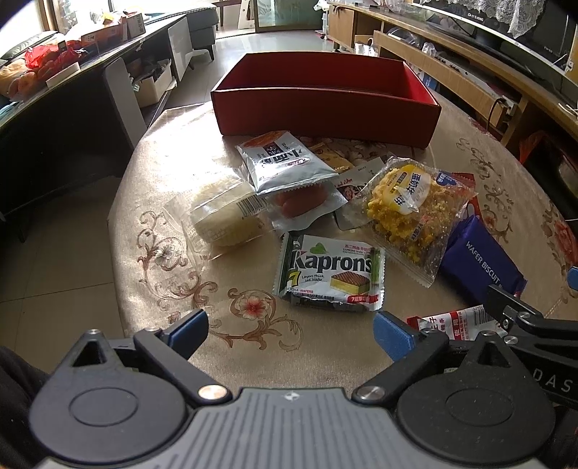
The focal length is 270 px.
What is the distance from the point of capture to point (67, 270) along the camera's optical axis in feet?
1.653

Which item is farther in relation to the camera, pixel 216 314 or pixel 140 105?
pixel 140 105

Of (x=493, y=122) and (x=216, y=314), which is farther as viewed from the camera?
(x=493, y=122)

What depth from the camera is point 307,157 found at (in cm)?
23.4

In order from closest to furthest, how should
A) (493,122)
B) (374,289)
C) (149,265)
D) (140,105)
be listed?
(374,289)
(149,265)
(493,122)
(140,105)

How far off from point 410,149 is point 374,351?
0.257 meters

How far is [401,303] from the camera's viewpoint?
200 mm

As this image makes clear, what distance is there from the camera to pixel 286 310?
0.199 m

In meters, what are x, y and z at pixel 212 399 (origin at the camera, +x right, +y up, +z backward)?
(-0.020, -0.037, -0.057)

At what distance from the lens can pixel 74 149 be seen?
0.425 m

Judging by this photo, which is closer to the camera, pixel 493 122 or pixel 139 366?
pixel 139 366

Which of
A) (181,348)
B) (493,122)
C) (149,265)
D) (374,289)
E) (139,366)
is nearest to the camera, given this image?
(139,366)

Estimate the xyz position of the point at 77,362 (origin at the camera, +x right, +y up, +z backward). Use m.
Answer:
(-0.069, -0.036, -0.060)

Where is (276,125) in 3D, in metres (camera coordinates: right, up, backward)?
(-0.019, 0.154, -0.302)

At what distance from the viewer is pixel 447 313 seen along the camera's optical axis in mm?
178

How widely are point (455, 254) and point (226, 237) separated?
19.6 centimetres

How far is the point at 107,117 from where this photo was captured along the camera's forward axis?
1.317 feet

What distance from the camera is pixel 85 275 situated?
49.8 centimetres

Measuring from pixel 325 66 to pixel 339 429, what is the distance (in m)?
0.471

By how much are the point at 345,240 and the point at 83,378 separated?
0.197 meters

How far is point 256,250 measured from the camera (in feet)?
0.745

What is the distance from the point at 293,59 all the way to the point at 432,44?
0.492 meters

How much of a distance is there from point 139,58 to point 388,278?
3.436 feet
